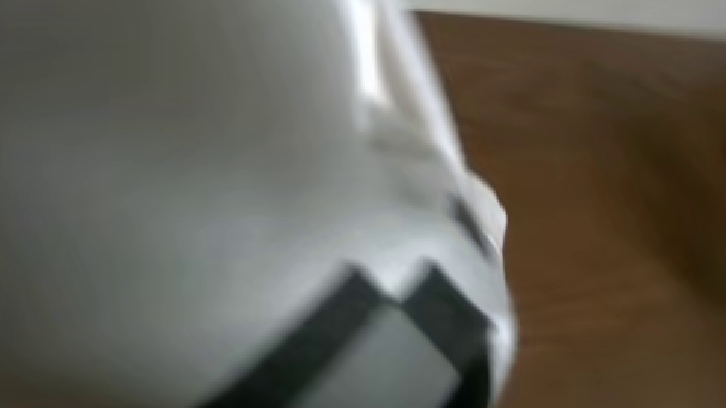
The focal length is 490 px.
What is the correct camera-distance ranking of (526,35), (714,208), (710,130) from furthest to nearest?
1. (710,130)
2. (714,208)
3. (526,35)

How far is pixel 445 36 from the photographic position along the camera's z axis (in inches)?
19.65

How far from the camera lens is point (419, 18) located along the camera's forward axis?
49.1 centimetres

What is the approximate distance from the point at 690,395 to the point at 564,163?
278mm

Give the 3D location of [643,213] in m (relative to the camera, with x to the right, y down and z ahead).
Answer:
(0.327, 0.010, 0.543)

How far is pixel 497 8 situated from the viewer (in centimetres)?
51.8

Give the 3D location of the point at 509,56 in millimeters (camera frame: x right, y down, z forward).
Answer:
(163, -163, 531)

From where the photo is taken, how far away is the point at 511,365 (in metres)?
0.405

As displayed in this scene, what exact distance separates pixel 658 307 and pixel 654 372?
72 mm

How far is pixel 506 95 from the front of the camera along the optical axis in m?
0.509

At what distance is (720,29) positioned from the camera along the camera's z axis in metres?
0.696

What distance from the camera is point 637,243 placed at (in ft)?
1.708

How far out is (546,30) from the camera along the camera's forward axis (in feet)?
1.884

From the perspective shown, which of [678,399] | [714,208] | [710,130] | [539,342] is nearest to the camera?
[539,342]

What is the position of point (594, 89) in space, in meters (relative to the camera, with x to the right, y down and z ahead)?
(0.282, -0.140, 0.577)

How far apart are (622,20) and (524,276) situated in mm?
388

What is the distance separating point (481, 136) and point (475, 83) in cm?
6.1

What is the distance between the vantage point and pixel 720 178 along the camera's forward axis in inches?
25.11

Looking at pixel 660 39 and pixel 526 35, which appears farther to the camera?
pixel 660 39

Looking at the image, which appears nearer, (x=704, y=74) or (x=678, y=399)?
(x=678, y=399)

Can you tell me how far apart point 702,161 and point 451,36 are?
410 millimetres

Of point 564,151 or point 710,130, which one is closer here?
point 564,151

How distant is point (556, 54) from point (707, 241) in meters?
0.302
